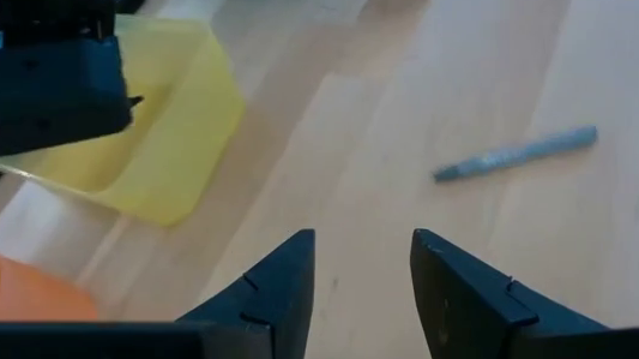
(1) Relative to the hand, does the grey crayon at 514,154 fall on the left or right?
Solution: right
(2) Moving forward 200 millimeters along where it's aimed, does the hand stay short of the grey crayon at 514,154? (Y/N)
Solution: N.
